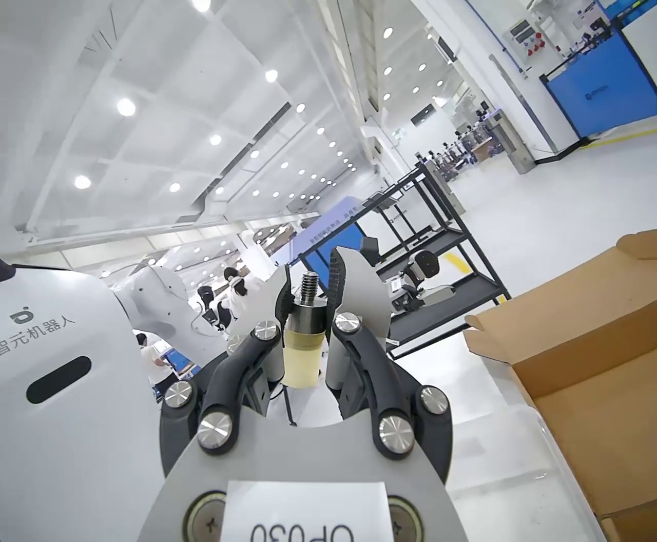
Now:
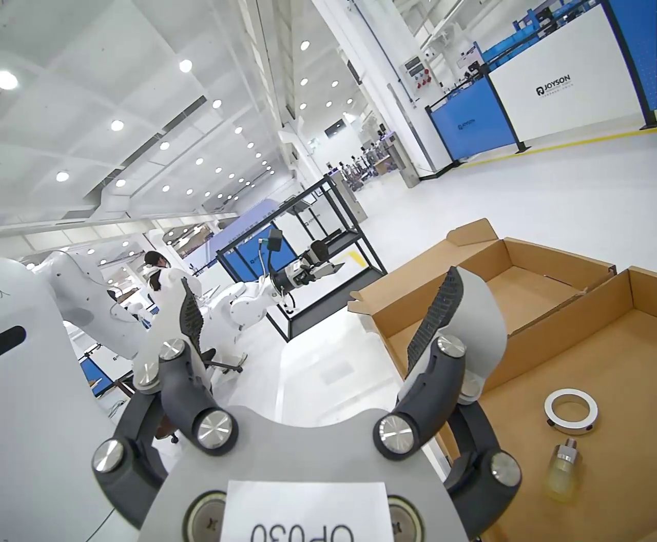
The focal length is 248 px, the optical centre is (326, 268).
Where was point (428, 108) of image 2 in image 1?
[543, 77]
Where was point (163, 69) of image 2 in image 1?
[252, 81]
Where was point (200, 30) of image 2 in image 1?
[284, 36]
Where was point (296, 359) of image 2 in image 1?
hidden
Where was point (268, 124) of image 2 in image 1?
[350, 121]
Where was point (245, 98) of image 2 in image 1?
[327, 98]
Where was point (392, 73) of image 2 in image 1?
[495, 42]
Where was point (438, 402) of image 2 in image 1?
on the gripper
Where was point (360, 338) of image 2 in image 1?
[484, 389]
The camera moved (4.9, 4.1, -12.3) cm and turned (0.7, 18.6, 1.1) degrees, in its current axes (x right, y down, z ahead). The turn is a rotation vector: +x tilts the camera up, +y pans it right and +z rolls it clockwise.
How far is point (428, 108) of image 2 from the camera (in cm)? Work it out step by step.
In image 1: (543, 77)
Lens distortion: too large to triangulate
Depth by eye ~ 292.6 cm
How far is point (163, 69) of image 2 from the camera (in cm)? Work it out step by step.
In image 1: (252, 81)
Lens distortion: too large to triangulate
Depth by eye ~ 324.5 cm
